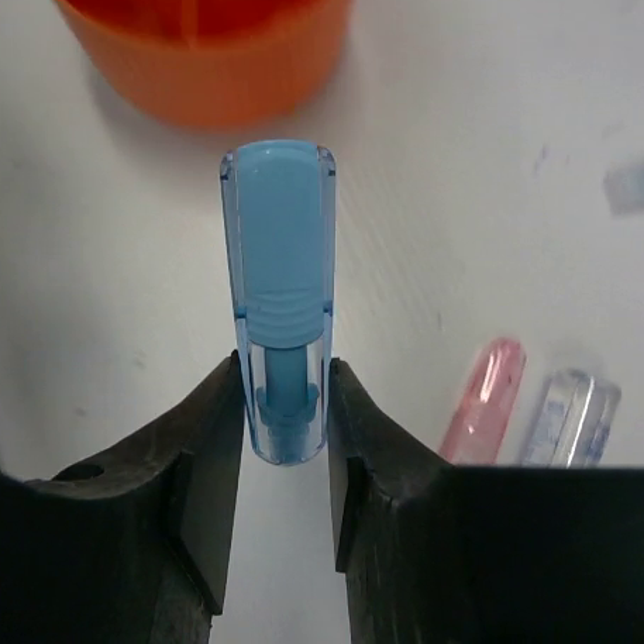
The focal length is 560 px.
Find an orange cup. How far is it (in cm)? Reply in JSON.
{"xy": [205, 45], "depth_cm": 22.1}
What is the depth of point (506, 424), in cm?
27.9
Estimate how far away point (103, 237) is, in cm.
29.3
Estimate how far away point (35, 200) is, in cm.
29.5
